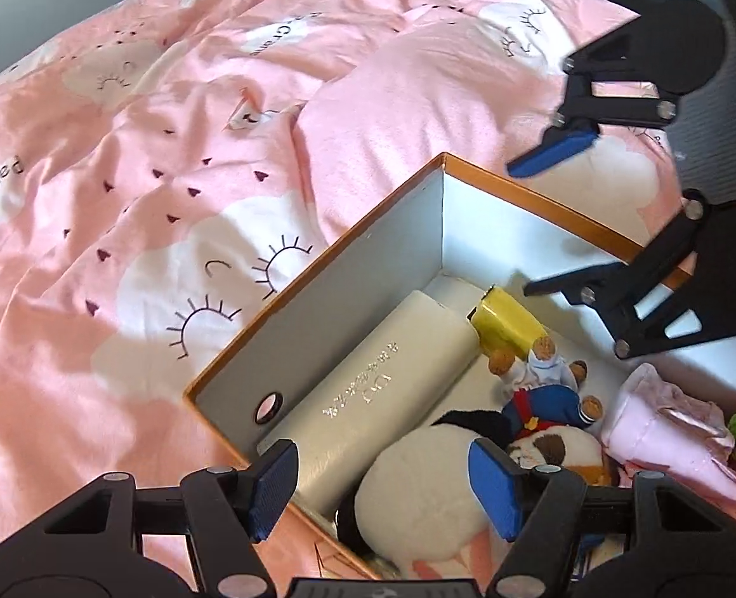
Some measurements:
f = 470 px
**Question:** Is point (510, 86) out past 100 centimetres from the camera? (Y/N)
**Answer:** N.

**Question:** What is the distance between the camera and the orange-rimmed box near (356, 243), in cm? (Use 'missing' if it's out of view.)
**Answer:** 26.3 centimetres.

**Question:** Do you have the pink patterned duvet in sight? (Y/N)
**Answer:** Y.

